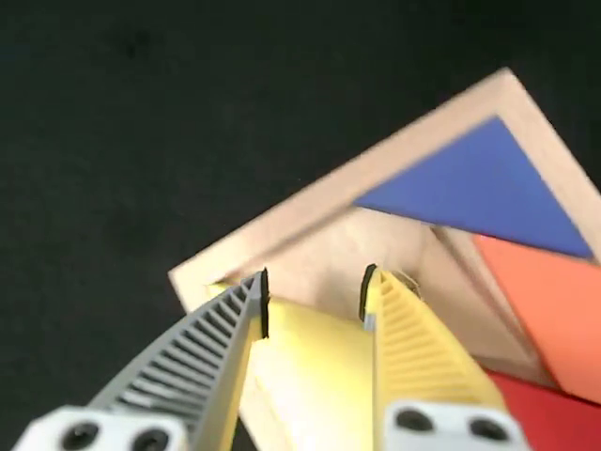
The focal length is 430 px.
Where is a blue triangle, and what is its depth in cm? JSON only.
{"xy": [479, 185], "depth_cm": 13.1}
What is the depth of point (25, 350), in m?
0.155
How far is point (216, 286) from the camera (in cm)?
14.6
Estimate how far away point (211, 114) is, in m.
0.143
